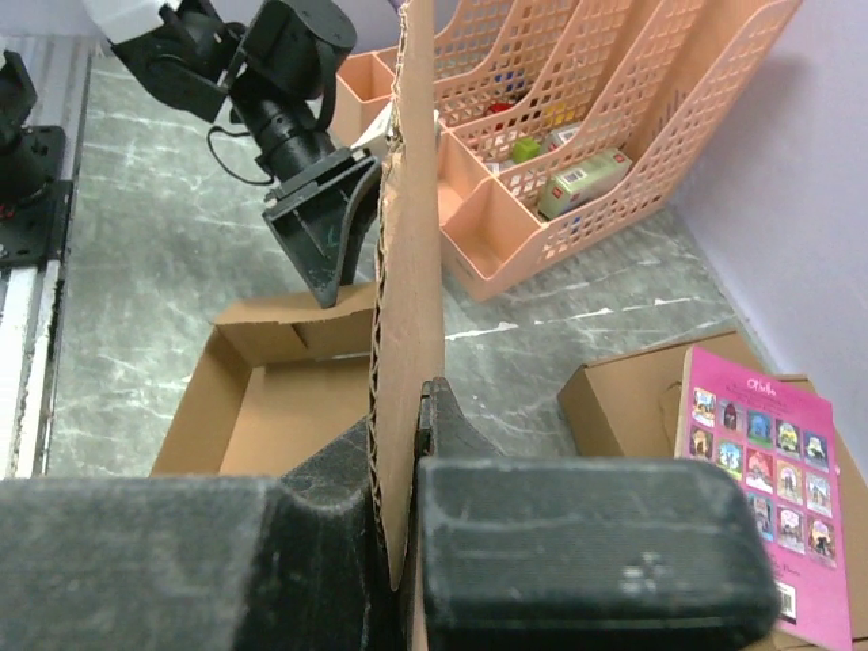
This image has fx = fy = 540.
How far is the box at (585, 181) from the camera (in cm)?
68.0
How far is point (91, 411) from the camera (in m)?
0.448
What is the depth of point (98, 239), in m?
0.543
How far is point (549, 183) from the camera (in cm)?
62.0
